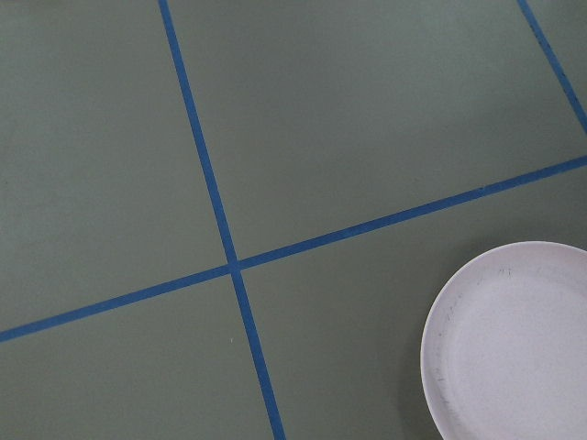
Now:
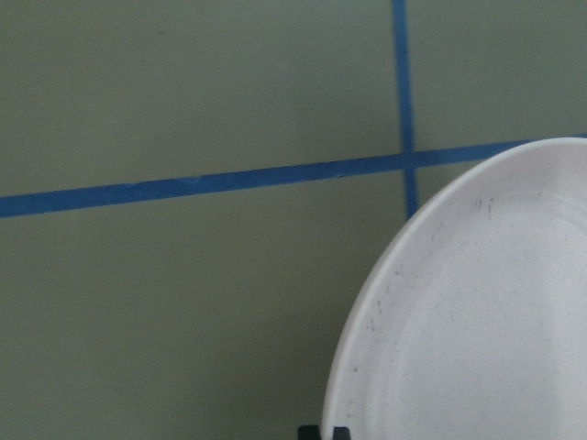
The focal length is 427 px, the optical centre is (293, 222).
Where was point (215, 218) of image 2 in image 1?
[517, 185]
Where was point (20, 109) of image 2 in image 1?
[414, 148]
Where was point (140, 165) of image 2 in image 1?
[473, 164]
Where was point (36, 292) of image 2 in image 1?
[437, 233]
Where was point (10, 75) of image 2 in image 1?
[407, 134]
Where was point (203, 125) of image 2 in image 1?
[498, 138]
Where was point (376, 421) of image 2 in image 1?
out of view
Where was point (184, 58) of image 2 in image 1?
[482, 108]
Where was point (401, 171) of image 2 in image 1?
out of view
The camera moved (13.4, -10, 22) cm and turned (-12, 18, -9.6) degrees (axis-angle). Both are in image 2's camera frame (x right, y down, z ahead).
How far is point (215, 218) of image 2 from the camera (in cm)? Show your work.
Match in image 1: (517, 185)
Lens distortion: small
Corrected for the turn = (517, 185) rotated by (12, -18, 9.6) degrees = (380, 126)
Parallax in x = 380 − 215 = 165 px
Pixels from centre = 380 − 293 = 87 px
Depth = (focal length × move right − pixels from centre × move ahead) / parallax = (427 × 13.4 − 87 × 22) / 165 = (5721.8 − 1914) / 165 = 3807.8 / 165 = 23.1 cm
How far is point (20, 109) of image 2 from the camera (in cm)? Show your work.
Match in image 1: (414, 148)
Lens distortion: small
Corrected for the turn = (414, 148) rotated by (12, -18, 9.6) degrees = (298, 67)
Parallax in x = 298 − 20 = 278 px
Pixels from centre = 298 − 293 = 5 px
Depth = (focal length × move right − pixels from centre × move ahead) / parallax = (427 × 13.4 − 5 × 22) / 278 = (5721.8 − 110) / 278 = 5611.8 / 278 = 20.2 cm
